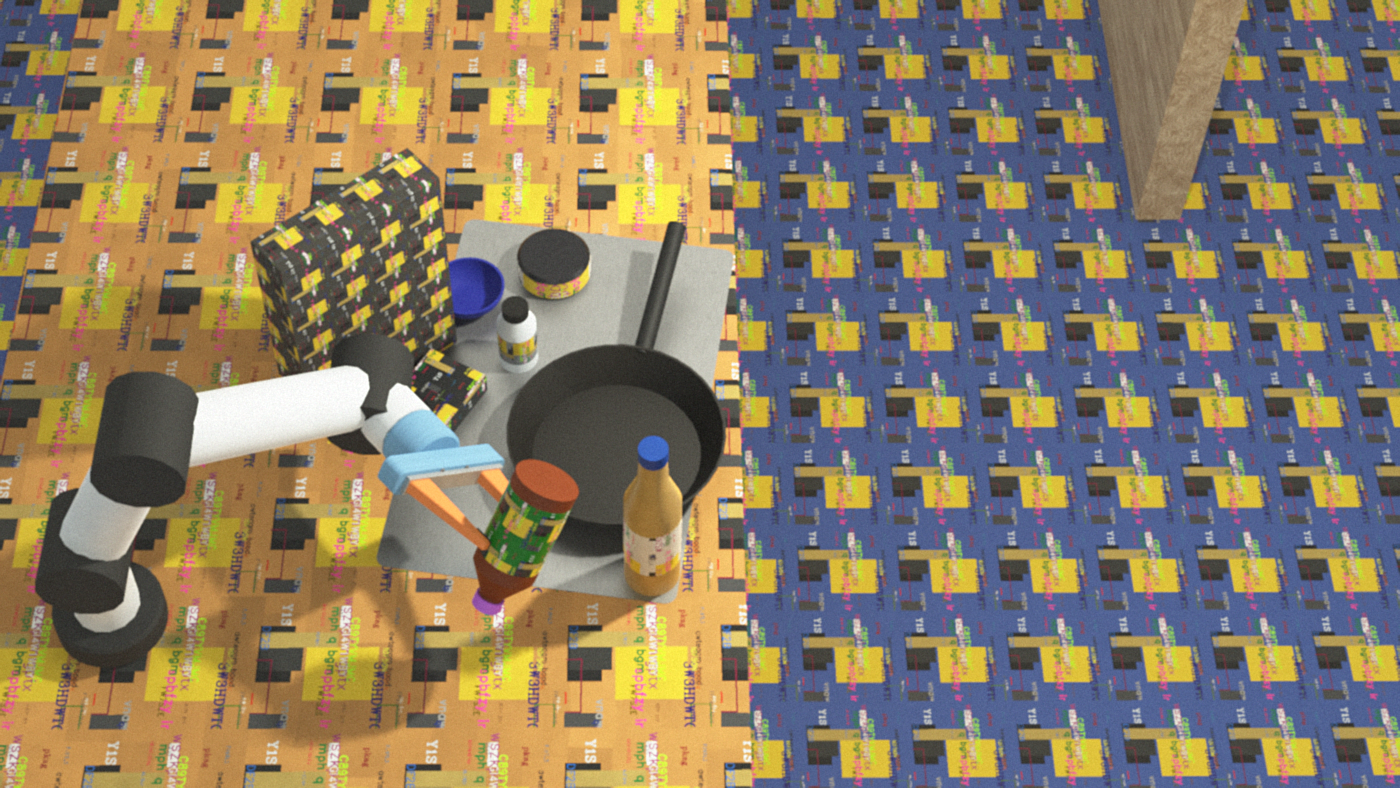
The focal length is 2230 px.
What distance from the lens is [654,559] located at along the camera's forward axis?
229.9 centimetres

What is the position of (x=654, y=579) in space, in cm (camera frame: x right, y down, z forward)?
(-4.8, 19.4, 233.1)

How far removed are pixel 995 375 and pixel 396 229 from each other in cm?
160.8

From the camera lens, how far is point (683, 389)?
249.0 cm

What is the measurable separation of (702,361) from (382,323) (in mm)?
370

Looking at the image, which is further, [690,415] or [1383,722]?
[1383,722]

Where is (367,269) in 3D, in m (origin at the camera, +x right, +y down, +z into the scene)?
(-0.349, -0.131, 2.340)

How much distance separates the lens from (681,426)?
2.484 meters

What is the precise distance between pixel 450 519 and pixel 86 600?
37.0 centimetres

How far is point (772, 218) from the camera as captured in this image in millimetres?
3904

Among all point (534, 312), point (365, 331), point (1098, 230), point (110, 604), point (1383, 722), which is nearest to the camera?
point (110, 604)

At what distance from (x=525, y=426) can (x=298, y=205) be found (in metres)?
0.442

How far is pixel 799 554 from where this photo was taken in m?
3.496

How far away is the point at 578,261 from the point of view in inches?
101.60

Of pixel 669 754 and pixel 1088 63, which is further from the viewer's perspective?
pixel 1088 63

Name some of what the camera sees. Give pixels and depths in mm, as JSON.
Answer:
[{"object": "box", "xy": [447, 387], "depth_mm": 2478}]

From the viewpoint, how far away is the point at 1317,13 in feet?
13.899

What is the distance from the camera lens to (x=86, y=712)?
2.263m
